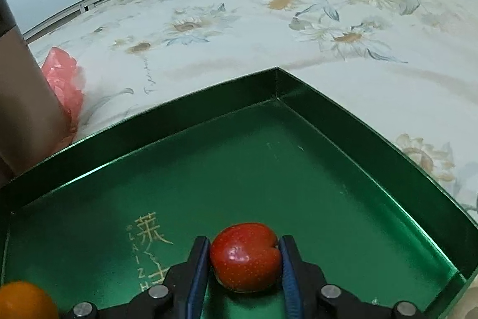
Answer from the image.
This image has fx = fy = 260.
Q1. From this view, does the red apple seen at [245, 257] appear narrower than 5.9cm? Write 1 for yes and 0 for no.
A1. 1

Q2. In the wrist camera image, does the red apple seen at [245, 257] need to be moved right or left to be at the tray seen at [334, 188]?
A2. Right.

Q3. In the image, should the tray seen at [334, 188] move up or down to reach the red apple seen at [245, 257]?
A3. Down.

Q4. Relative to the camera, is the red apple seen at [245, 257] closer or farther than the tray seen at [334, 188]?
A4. Closer.

